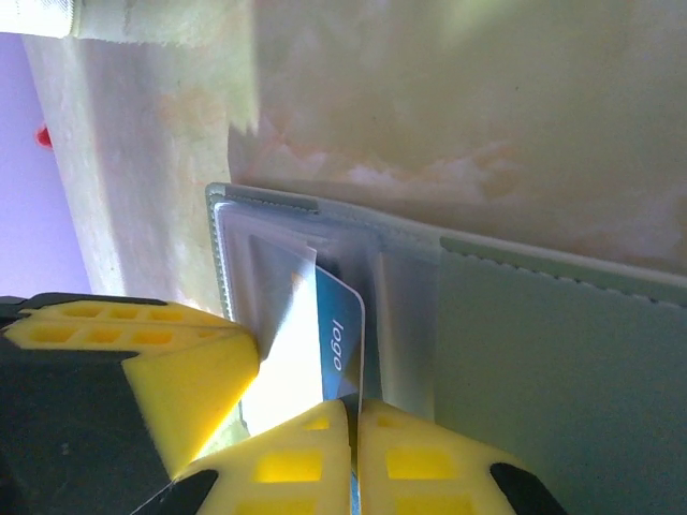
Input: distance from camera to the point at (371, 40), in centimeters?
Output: 8.4 cm
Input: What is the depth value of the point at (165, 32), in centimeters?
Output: 16.0 cm
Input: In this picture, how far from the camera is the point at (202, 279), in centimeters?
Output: 19.6 cm
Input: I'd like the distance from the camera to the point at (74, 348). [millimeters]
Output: 103 mm
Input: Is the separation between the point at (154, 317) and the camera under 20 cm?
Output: yes
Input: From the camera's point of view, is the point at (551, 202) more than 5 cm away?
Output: yes
